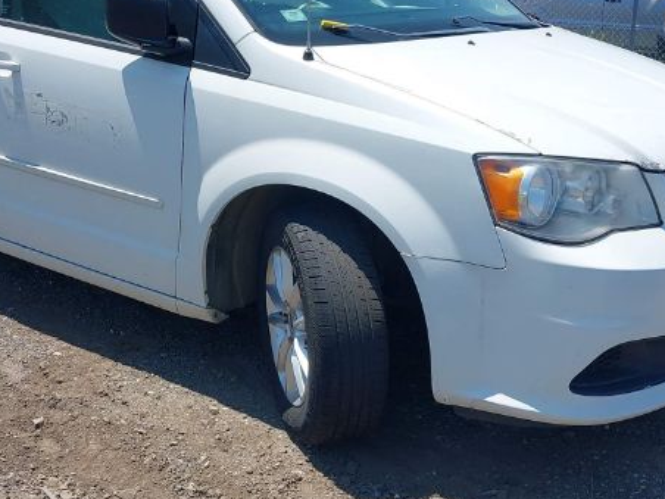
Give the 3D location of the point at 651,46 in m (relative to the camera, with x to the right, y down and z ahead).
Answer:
(3.76, -2.40, 13.15)

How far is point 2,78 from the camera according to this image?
442 centimetres

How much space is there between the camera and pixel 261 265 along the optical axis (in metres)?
3.99

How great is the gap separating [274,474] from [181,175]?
1095 millimetres

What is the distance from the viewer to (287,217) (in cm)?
376

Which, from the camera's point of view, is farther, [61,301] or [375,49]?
[61,301]

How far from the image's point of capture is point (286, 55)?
3717 millimetres

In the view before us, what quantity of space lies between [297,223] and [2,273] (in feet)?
7.51

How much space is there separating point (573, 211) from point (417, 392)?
1227mm

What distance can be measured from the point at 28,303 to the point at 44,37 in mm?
1335

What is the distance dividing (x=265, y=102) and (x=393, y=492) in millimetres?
1355

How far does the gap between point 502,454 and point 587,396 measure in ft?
1.81

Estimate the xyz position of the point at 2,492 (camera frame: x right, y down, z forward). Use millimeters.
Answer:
(-1073, 788, 3569)

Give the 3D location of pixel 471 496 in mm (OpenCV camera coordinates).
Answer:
(449, 800, 3622)

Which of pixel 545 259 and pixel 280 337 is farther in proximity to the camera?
pixel 280 337

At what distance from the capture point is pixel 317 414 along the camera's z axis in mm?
3653

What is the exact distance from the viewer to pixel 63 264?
4478mm

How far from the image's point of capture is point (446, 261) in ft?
11.0

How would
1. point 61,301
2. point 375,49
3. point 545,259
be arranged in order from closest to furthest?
1. point 545,259
2. point 375,49
3. point 61,301

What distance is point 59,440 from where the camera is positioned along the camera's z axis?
3.89 metres

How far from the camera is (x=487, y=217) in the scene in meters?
3.29

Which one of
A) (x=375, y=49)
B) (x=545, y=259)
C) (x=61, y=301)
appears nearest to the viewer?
(x=545, y=259)

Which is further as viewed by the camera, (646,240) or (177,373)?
(177,373)
